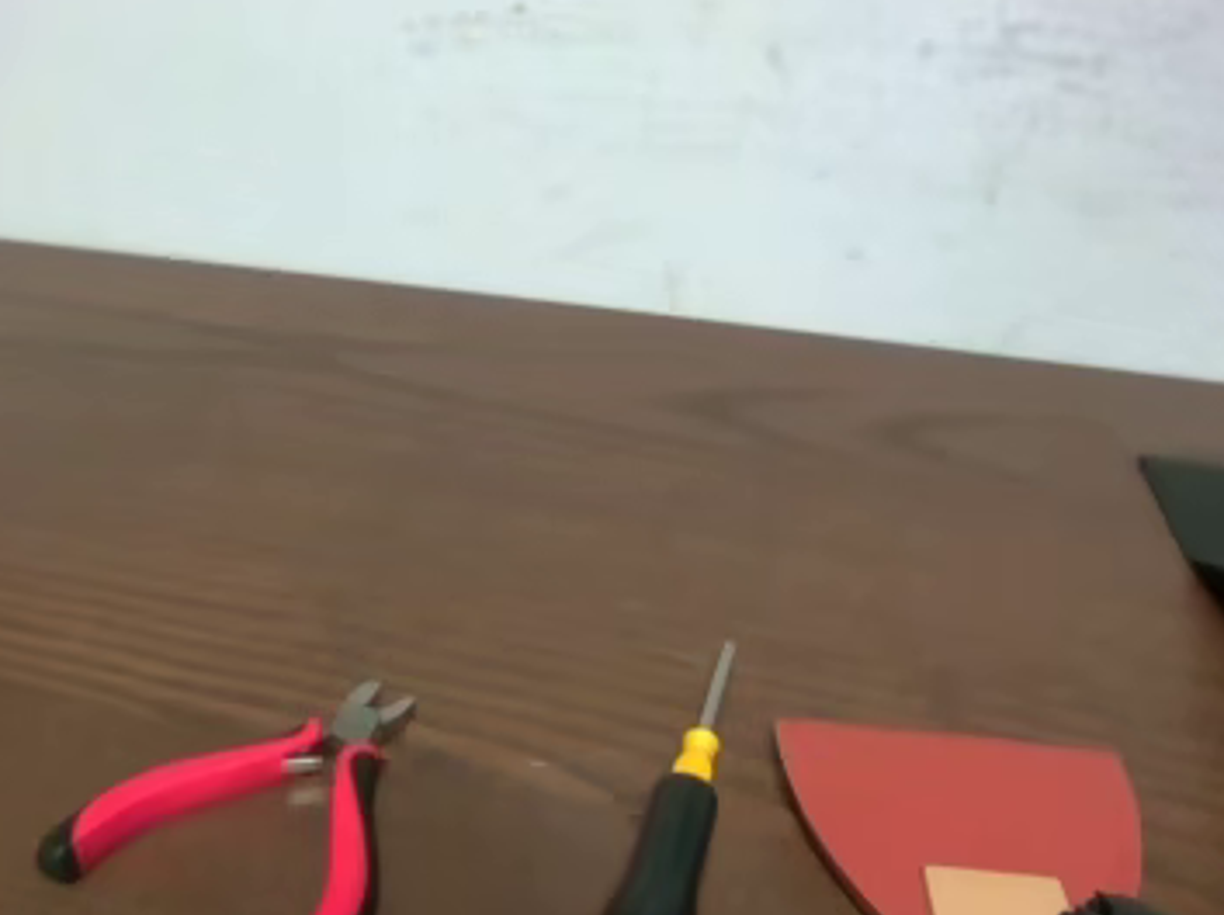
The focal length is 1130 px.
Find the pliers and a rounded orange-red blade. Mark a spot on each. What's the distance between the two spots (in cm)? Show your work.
Pliers: at (206, 778), depth ≈ 30.9 cm
Rounded orange-red blade: at (913, 798), depth ≈ 30.5 cm
Gap across the image ≈ 19.3 cm
Depth gap = 30.9 − 30.5 = 0.4 cm
Straight-line distance = √(gap across the image² + depth gap²) = √(19.3² + 0.4²) = 19.3 cm
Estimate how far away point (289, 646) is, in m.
0.371
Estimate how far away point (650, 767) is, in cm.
32.9
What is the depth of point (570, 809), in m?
0.315
